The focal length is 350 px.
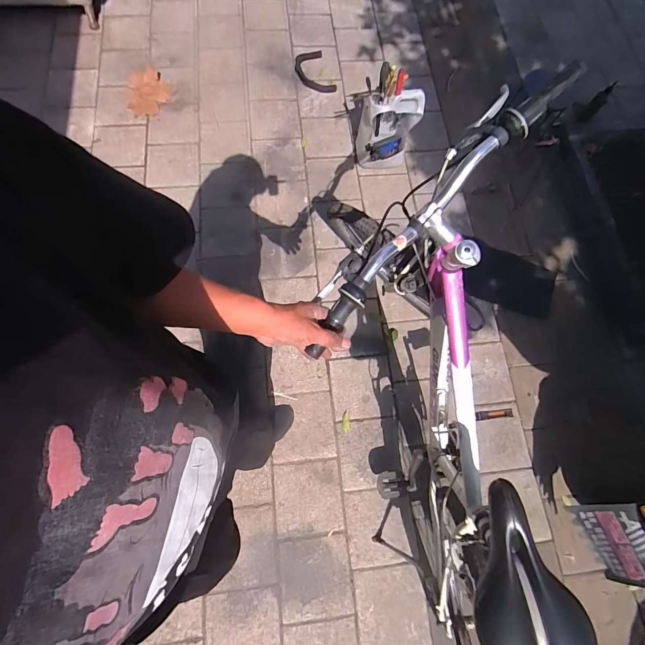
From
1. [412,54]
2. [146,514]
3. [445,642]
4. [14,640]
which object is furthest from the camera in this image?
[412,54]

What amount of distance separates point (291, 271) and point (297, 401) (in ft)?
1.81

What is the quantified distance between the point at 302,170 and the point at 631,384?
1625mm

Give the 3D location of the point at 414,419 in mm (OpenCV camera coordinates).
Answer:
(353, 371, 1362)

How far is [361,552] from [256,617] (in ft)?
1.31

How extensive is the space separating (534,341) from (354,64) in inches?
66.34

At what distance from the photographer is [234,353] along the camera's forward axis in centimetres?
140.9

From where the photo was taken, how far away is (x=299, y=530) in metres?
1.25

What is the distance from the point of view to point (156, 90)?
5.643 feet

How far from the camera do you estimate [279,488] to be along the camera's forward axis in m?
1.28

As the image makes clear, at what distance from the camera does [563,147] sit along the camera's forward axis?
1490 mm

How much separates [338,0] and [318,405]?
7.518 feet

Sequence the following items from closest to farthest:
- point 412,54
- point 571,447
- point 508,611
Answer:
1. point 508,611
2. point 571,447
3. point 412,54

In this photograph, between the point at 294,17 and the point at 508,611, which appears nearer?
the point at 508,611

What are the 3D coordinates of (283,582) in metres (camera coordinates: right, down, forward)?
(-0.132, 0.882, 1.205)

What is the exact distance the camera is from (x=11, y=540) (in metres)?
0.17

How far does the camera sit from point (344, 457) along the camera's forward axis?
1.33 metres

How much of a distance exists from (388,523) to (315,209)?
1305 mm

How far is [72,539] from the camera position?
7.93 inches

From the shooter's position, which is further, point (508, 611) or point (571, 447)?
point (571, 447)

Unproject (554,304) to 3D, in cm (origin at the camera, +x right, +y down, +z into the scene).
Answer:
(97.7, -7.4, 149.1)

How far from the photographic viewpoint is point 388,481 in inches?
48.62
